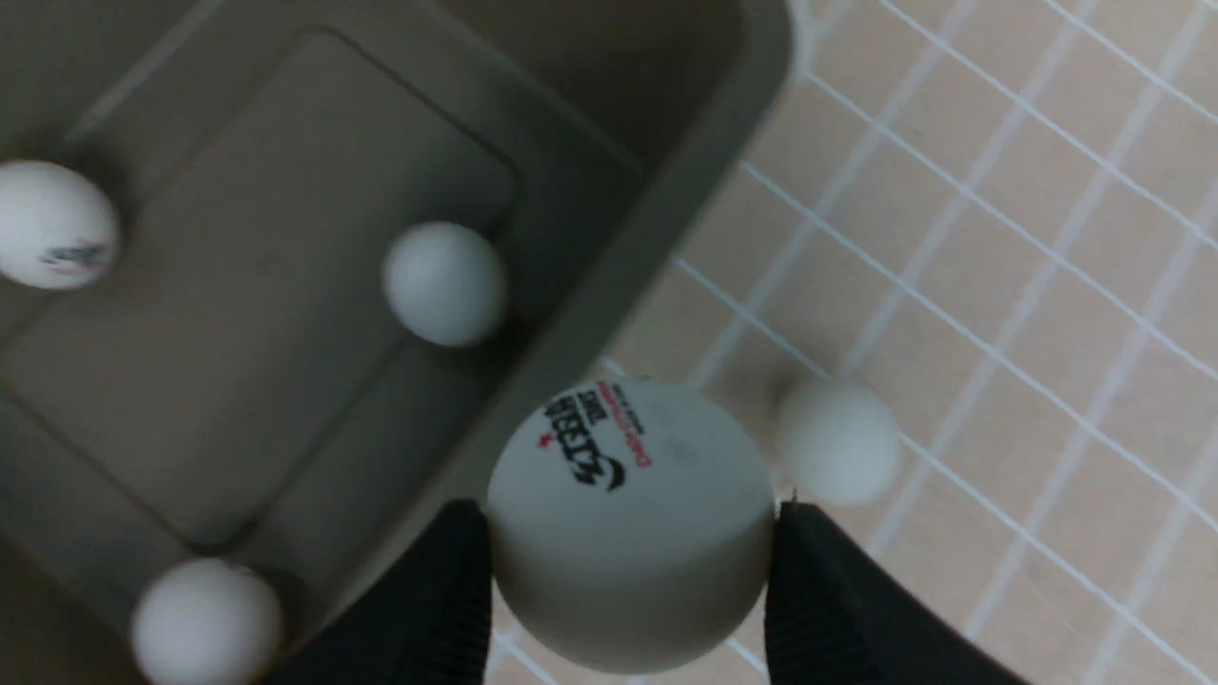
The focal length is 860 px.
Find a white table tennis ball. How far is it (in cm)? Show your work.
Position in the image: (57, 212)
Endpoints: (59, 166), (59, 288)
Span in pixels = 288 - 166 = 122 px
Physical span: about 3.7 cm
Depth = focal length * physical span / span in pixels = 860 * 3.7 / 122 = 26.1 cm
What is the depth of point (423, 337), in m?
0.283
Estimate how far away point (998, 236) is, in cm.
33.7
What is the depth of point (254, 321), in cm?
29.5
